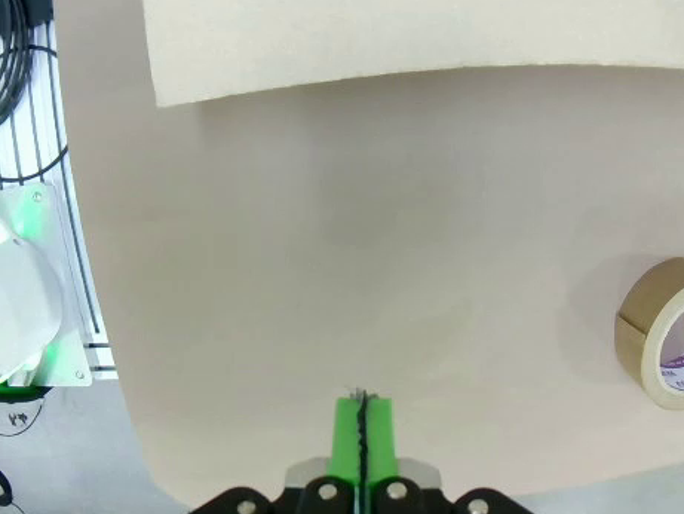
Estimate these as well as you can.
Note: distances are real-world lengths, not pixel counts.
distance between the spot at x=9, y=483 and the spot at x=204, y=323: 1.786m
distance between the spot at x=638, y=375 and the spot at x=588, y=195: 0.139m
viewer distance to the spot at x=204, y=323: 0.384m
